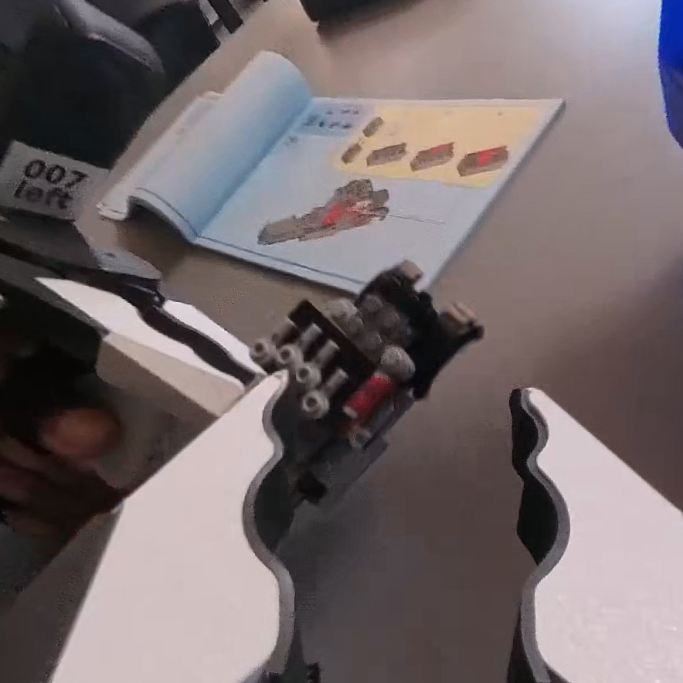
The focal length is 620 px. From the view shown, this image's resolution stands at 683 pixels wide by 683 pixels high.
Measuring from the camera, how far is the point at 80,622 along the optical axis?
0.246 feet

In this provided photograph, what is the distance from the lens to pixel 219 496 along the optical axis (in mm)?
96

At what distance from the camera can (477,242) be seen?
0.891ft

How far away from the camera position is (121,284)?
0.877 feet

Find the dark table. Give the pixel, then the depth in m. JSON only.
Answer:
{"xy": [595, 346], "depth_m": 0.205}

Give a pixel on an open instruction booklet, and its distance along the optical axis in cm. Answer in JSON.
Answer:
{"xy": [354, 178], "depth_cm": 35.9}

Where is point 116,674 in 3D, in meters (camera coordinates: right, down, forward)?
(-0.025, 0.038, 0.067)

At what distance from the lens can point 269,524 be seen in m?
0.099

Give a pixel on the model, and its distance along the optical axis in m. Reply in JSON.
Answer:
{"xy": [362, 370], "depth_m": 0.176}

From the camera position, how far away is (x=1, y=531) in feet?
1.127

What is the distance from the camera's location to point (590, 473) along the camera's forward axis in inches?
3.84

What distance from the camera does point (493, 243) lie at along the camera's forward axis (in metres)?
0.266

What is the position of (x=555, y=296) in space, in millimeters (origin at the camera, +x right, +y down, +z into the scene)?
(81, -15, 229)
